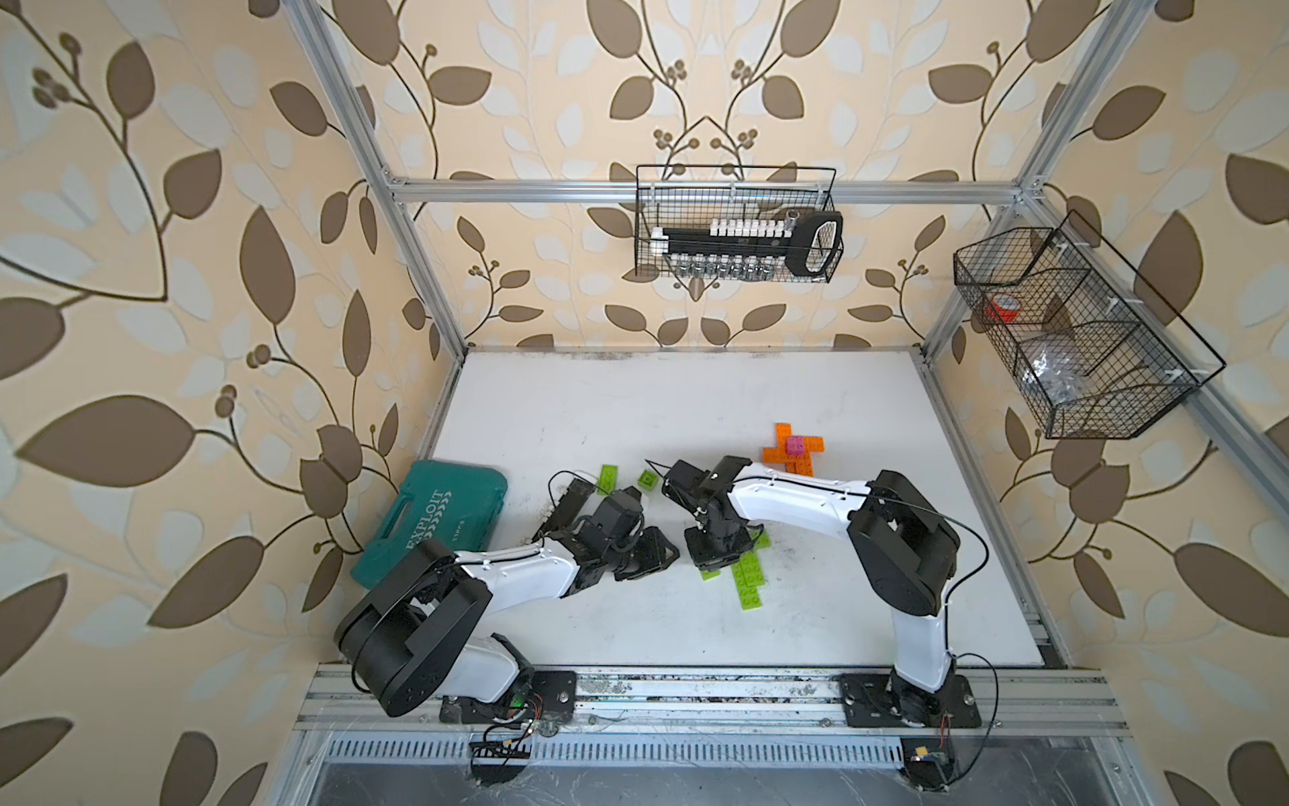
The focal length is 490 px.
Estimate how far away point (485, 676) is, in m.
0.588
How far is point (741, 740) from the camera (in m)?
0.724
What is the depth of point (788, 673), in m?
0.783
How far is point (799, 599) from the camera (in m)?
0.858
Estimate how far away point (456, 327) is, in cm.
121.5
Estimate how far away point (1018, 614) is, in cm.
83.5
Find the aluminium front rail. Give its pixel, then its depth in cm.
(370, 700), 76.4 cm
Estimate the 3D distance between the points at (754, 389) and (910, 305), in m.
0.421
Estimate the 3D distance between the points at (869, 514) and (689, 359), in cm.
73.9
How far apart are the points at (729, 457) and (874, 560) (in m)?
0.247
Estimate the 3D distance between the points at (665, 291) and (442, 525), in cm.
66.9
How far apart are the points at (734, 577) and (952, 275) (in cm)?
66.9
